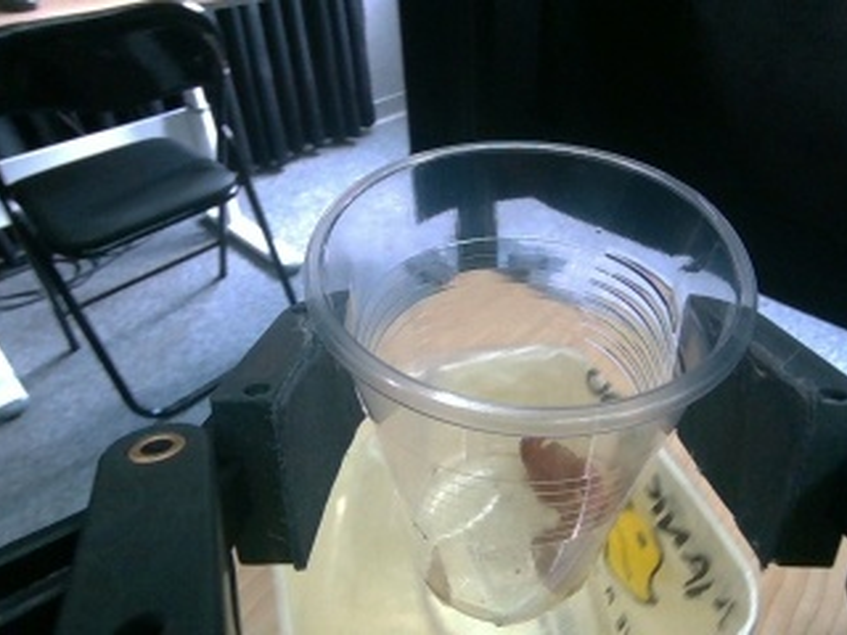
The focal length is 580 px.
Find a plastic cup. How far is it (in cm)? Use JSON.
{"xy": [530, 281], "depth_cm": 13.3}
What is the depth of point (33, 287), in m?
1.64
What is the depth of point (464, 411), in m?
0.07
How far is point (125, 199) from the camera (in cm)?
110.6
